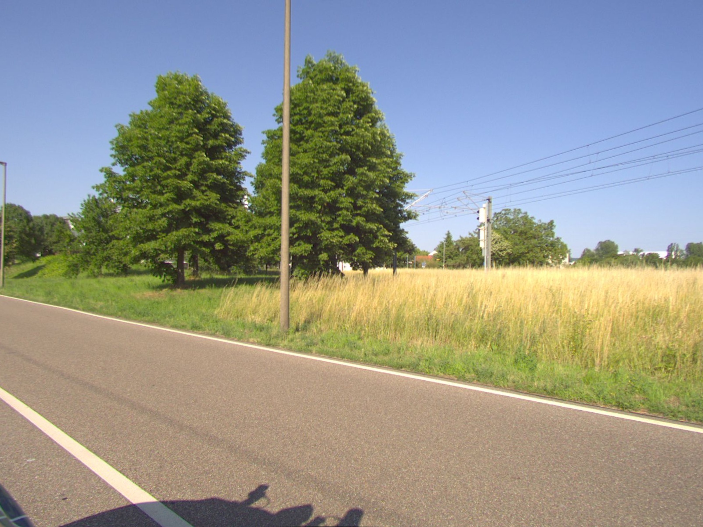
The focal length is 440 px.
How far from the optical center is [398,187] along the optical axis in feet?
86.2

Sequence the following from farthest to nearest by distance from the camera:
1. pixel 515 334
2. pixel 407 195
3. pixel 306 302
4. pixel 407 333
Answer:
pixel 407 195
pixel 306 302
pixel 407 333
pixel 515 334

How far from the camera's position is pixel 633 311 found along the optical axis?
689 centimetres

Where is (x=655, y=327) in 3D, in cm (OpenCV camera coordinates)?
(477, 98, 713)

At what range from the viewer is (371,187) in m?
18.5

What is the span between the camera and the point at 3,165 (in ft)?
96.9

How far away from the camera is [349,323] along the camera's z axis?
32.6 ft

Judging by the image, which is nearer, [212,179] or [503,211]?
[212,179]

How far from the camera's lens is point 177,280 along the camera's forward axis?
21.7m

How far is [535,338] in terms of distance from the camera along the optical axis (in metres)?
7.28

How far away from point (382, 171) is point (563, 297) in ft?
39.1

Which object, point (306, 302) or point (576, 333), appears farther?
point (306, 302)

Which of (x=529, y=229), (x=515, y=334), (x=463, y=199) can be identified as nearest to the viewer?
(x=515, y=334)

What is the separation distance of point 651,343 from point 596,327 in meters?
0.75

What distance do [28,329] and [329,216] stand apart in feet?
36.2

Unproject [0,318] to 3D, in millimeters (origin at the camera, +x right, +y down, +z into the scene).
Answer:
(-11434, 1743, 13753)

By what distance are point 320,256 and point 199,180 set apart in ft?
24.5

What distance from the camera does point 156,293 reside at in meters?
21.2

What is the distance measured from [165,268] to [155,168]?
4644mm

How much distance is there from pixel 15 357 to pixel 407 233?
70.1ft

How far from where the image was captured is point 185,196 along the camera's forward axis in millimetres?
20165

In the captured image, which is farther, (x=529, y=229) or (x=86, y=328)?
(x=529, y=229)

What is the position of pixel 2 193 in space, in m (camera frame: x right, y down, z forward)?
(-24.34, -4.72, 29.40)
